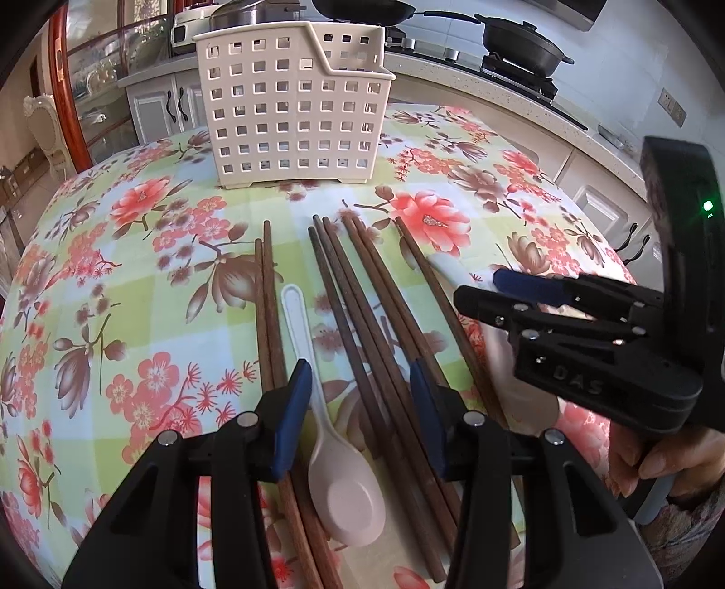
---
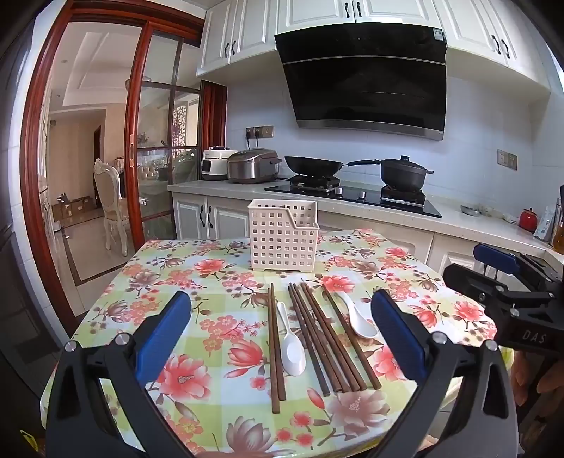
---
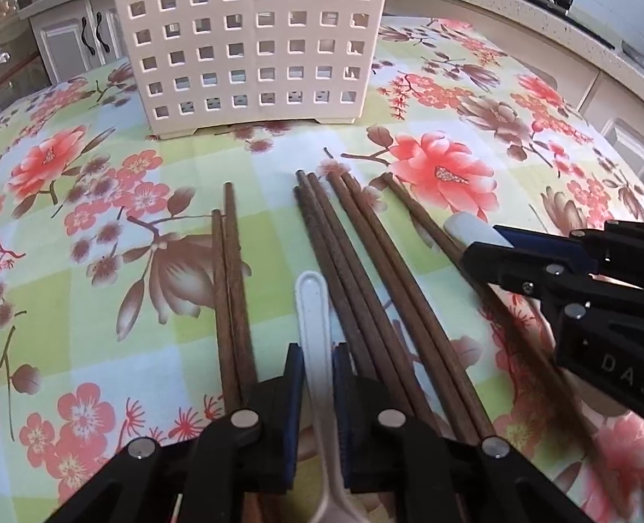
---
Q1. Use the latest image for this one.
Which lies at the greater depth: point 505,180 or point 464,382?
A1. It's point 505,180.

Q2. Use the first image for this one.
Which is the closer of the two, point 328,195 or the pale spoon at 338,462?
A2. Going with the pale spoon at 338,462.

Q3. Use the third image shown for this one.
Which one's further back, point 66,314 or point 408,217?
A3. Point 408,217 is more distant.

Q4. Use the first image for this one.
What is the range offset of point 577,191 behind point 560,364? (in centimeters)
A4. That's about 39.0 centimetres.

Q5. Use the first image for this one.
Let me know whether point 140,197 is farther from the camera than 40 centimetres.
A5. no

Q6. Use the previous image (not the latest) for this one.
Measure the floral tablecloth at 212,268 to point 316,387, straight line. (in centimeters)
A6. My estimate is 35.7 centimetres.

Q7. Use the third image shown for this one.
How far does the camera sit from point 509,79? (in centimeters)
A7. Somewhere near 31.4 centimetres.

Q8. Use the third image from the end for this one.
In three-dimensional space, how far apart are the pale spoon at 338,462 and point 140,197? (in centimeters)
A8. roughly 30.3 centimetres

